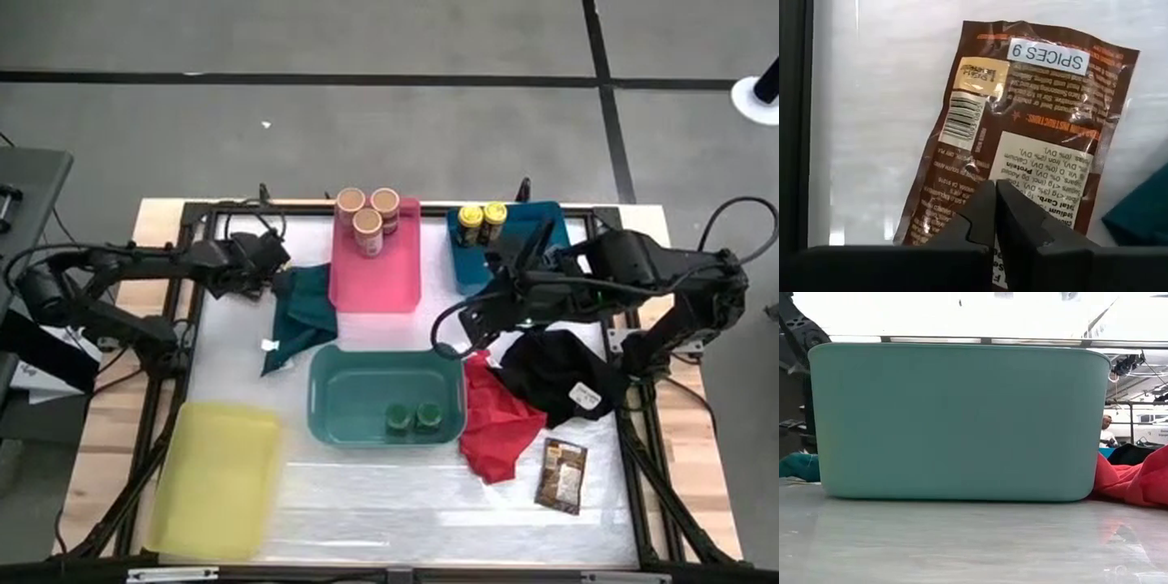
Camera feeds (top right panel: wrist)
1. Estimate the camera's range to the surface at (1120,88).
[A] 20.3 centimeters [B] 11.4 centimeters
[B] 11.4 centimeters
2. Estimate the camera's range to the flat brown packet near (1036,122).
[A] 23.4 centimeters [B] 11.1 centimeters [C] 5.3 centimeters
[B] 11.1 centimeters
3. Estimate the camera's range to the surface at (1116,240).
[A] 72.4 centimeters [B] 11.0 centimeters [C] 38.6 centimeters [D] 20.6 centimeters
[B] 11.0 centimeters
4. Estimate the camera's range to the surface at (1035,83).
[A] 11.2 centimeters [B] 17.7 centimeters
[A] 11.2 centimeters
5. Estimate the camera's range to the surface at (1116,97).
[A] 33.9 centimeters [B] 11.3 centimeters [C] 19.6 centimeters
[B] 11.3 centimeters
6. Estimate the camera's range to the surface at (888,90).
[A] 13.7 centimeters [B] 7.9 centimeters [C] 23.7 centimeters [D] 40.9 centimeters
[A] 13.7 centimeters
